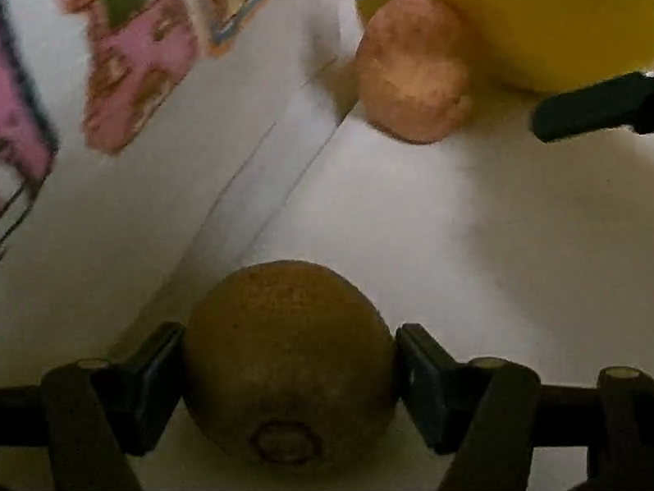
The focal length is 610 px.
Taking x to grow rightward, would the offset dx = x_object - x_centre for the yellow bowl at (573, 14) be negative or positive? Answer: positive
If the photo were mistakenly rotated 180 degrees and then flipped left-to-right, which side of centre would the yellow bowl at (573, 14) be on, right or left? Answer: right
